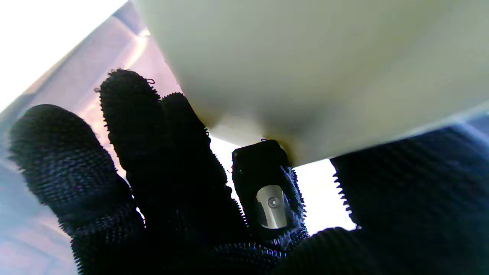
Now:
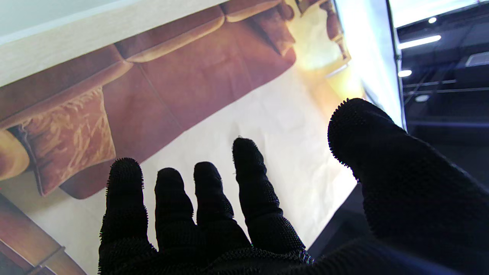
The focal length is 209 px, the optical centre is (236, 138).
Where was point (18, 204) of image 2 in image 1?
hidden
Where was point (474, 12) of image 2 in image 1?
out of view
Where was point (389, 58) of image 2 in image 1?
out of view
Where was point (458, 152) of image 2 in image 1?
out of view
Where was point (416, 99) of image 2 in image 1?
out of view
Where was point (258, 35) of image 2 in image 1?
out of view
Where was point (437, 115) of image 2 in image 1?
out of view
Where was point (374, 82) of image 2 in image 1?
out of view
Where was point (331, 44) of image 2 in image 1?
out of view
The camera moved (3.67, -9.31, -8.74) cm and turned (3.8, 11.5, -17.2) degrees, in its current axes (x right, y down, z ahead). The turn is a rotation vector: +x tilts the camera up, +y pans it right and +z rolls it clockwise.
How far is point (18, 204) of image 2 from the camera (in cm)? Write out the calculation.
Match in image 1: hidden, so can't triangulate
Depth by eye ≈ 56.4 cm
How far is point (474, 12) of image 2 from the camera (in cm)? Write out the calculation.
Match in image 1: out of view, so can't triangulate
Depth by eye ≈ 308.0 cm
